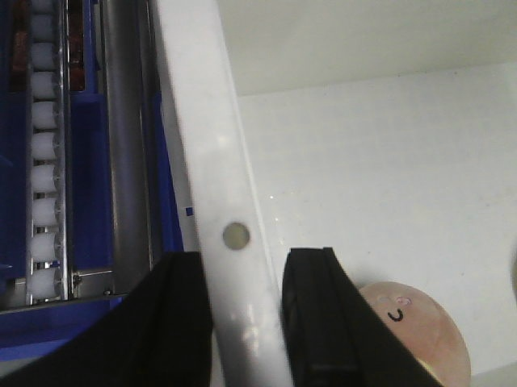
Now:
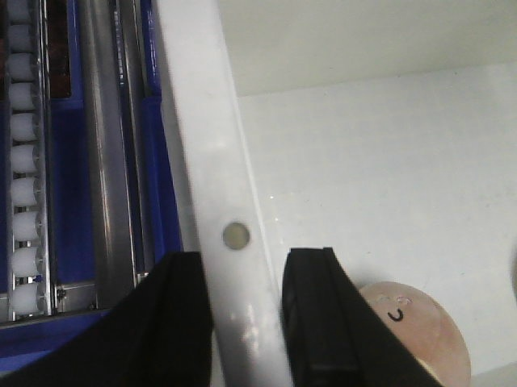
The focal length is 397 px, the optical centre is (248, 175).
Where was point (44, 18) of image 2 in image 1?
[66, 9]
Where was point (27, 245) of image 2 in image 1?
[44, 231]
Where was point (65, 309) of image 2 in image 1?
[81, 294]
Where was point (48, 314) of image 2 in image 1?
[65, 298]
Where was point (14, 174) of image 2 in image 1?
[35, 161]
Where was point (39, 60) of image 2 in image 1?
[60, 49]
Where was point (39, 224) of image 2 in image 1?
[58, 210]
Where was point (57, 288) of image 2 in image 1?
[73, 274]
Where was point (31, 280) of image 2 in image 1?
[48, 265]
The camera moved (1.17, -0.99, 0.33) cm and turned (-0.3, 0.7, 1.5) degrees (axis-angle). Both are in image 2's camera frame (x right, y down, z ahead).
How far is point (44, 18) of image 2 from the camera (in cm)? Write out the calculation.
In image 1: (66, 9)
Lens distortion: small
Without the rotation = (66, 9) rotated by (0.3, -0.7, -1.5) degrees = (55, 11)
Shift in x = 55 - 44 = 11 px
Pixels from centre = 55 - 248 = -193 px
Depth = (focal length · move right - pixels from centre · move ahead) / shift = (397 · 1.17 - (-193) · 0.33) / 11 = (464.49 - (-63.69)) / 11 = 528.18 / 11 = 48.0 cm
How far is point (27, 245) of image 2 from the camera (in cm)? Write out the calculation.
In image 1: (44, 231)
Lens distortion: small
Without the rotation = (44, 231) rotated by (0.3, -0.7, -1.5) degrees = (40, 235)
Shift in x = 40 - 27 = 13 px
Pixels from centre = 40 - 248 = -208 px
Depth = (focal length · move right - pixels from centre · move ahead) / shift = (397 · 1.17 - (-208) · 0.33) / 13 = (464.49 - (-68.64)) / 13 = 533.13 / 13 = 41.0 cm
